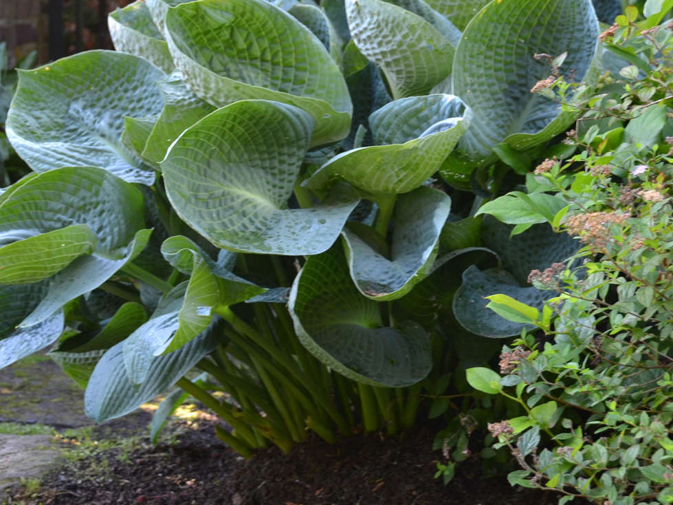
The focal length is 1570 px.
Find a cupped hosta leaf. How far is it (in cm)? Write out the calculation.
Position in the image: (249, 181)
Opposite edges: (184, 132), (329, 244)
Size in pixels = √((329 − 184)² + (244 − 132)²) = 183 px
True size ≈ 25.4 cm
Distance from the camera = focal length × true size / size in pixels = 1570 × 25.4 / 183 = 217.9 cm
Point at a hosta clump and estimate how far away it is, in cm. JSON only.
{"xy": [271, 187], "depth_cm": 221.9}
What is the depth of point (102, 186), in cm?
229.6
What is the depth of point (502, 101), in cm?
232.4
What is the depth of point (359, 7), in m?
2.29
